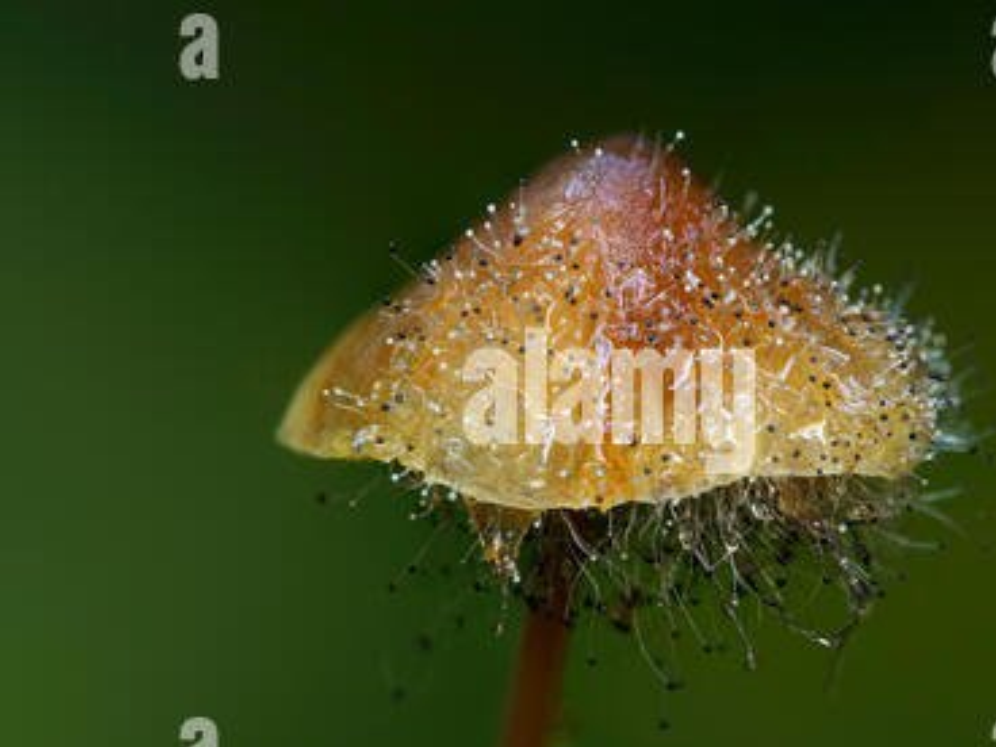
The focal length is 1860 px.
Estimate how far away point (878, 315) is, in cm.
4.2
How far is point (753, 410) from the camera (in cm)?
3.9
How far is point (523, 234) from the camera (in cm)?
4.0
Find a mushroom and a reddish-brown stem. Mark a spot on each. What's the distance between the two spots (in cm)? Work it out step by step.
Mushroom: at (594, 410), depth ≈ 3.8 cm
Reddish-brown stem: at (537, 683), depth ≈ 4.5 cm
Offset across the image ≈ 0.7 cm
Depth offset = 4.5 − 3.8 = 0.7 cm
Total distance = √(offset across the image² + depth offset²) = √(0.7² + 0.7²) = 1.0 cm
